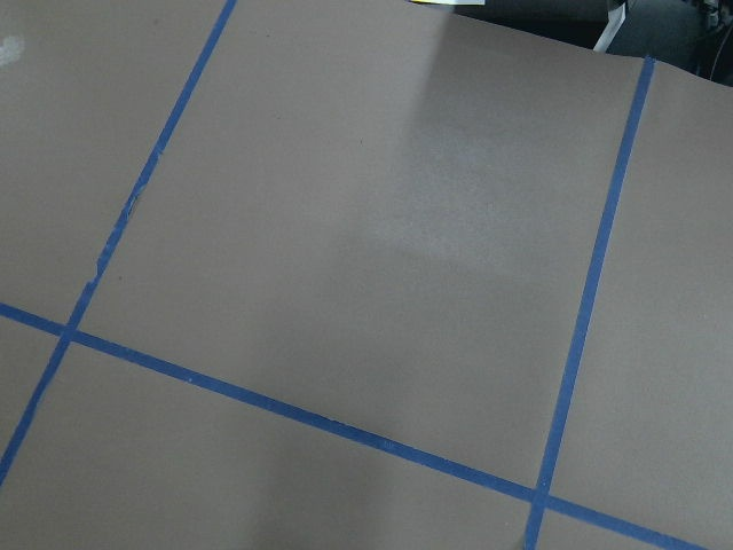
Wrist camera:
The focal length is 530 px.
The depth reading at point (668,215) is 45.6 cm.
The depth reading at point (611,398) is 41.9 cm.
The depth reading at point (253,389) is 42.7 cm.
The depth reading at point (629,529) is 39.5 cm.
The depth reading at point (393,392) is 42.4 cm.
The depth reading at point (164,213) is 46.7 cm.
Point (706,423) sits 41.3 cm from the camera.
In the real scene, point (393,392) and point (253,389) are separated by 11.2 cm, point to point.
